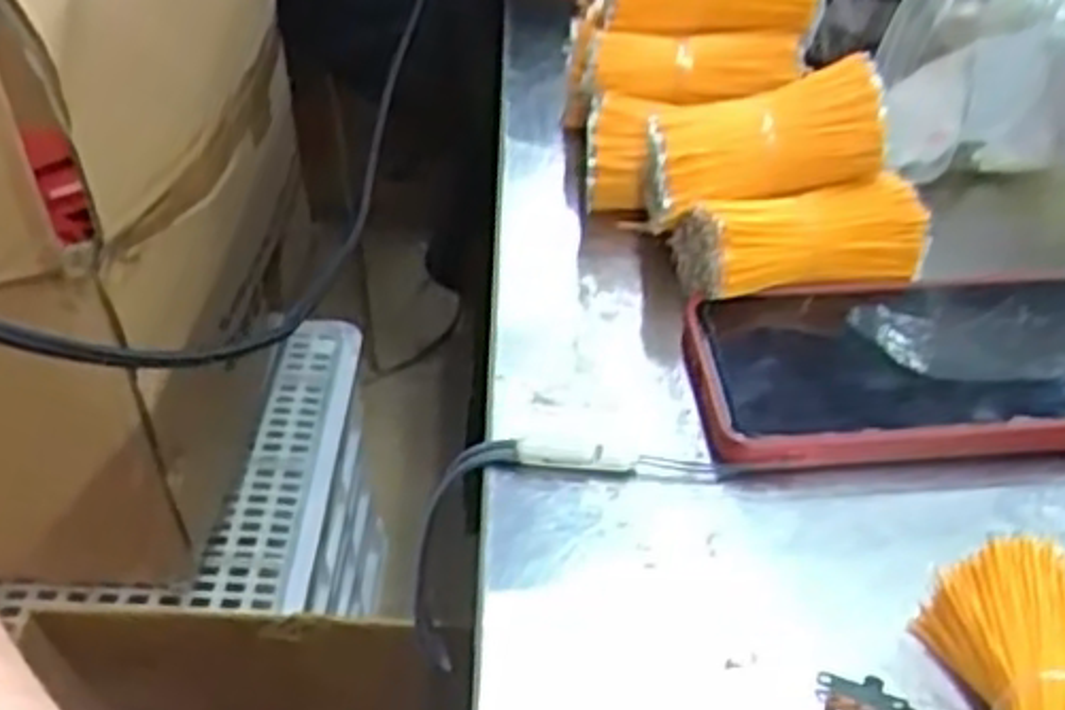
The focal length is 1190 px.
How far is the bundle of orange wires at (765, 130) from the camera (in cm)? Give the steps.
Edge pixels: (646, 172), (883, 110)
Physical size ≈ 8.8 cm
Size in the image = √((883 − 646)² + (172 − 110)²) = 245 px
Depth = focal length × physical size ÷ size in the image = 1190 × 8.8 ÷ 245 = 42.7 cm
